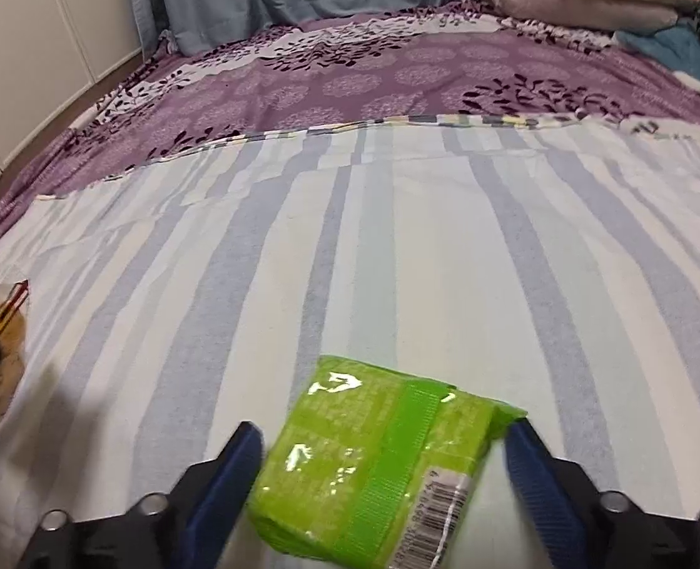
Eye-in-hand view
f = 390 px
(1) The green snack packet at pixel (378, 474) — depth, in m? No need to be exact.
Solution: 0.09 metres
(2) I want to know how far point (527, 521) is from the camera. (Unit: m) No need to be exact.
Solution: 0.09 metres
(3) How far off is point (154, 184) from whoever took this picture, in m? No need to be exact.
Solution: 0.45 metres
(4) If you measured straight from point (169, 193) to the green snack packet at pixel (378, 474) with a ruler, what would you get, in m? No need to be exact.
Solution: 0.43 metres
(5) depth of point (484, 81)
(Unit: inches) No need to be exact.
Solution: 21 inches
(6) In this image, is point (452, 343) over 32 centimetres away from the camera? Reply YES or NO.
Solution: NO
